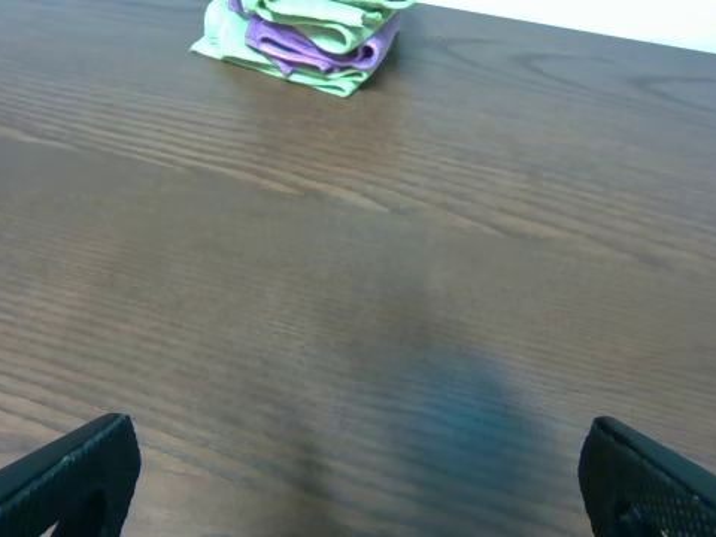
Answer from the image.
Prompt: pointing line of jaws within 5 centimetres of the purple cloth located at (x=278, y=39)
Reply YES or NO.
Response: NO

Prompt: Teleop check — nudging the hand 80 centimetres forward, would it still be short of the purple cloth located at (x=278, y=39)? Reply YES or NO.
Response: NO

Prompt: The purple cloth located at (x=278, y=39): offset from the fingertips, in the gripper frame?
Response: left 6.0 centimetres, then up 6.8 centimetres, then forward 33.9 centimetres

